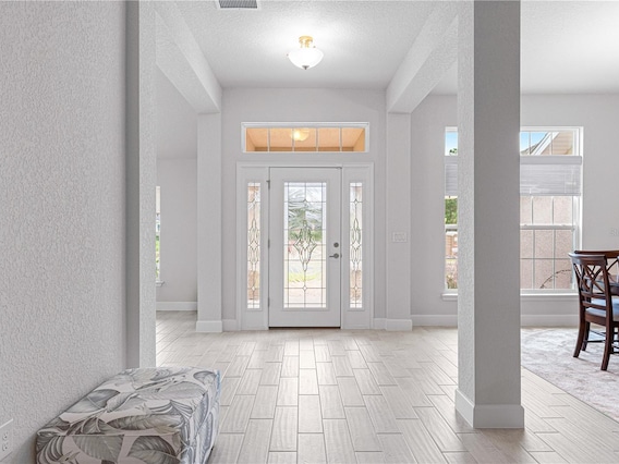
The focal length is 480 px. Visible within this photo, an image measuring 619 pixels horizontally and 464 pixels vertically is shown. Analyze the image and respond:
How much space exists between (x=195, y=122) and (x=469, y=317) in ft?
15.3

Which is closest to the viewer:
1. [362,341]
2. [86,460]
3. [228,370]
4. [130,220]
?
[86,460]

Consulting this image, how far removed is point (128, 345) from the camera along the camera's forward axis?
2.63 metres

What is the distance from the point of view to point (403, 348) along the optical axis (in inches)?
191

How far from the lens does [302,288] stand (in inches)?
229

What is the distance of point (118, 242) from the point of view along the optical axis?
8.31 ft

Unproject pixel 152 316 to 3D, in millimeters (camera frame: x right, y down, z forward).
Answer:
(-927, 497, 2823)

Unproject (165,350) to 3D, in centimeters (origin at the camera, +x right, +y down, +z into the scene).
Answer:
(-142, 116, 473)

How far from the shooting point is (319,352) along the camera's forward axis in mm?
4632

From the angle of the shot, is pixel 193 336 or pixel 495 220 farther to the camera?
pixel 193 336

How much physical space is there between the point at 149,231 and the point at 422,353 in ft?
9.68

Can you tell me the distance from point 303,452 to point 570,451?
1.37 metres

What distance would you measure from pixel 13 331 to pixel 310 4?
10.0 ft

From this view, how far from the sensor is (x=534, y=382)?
3.69 meters

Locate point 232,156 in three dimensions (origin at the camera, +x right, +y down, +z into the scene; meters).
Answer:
(-0.92, -0.90, 5.74)

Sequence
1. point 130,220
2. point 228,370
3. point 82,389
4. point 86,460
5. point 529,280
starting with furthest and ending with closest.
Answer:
point 529,280 > point 228,370 > point 130,220 > point 82,389 > point 86,460

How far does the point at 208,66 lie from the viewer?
16.1 ft

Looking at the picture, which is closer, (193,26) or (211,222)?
(193,26)

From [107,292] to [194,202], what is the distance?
17.0 ft

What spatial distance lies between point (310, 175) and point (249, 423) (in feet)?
11.4

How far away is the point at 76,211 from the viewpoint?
2.11 metres

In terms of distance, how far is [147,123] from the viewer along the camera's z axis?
9.15 ft

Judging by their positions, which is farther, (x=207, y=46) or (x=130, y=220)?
(x=207, y=46)
